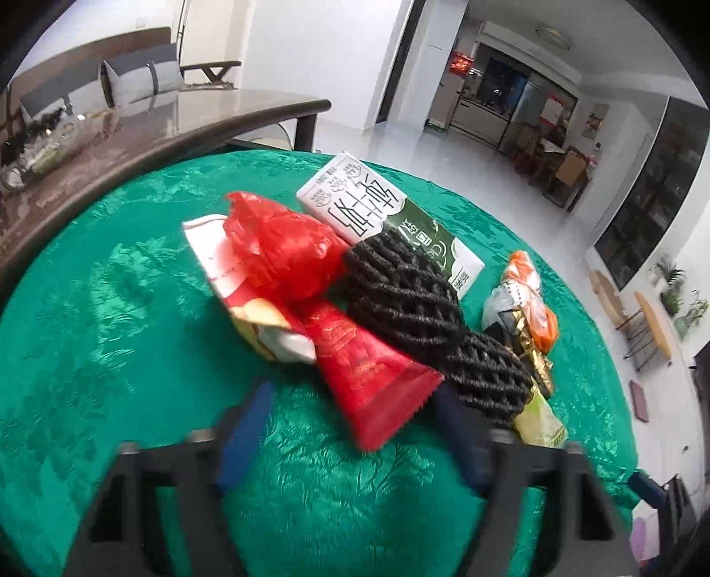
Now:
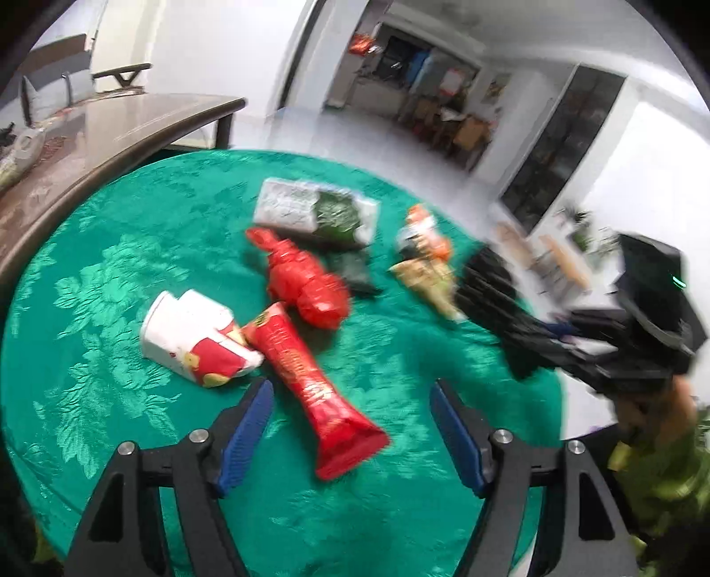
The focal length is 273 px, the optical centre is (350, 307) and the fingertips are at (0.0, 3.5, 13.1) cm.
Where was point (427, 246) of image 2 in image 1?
[529, 324]
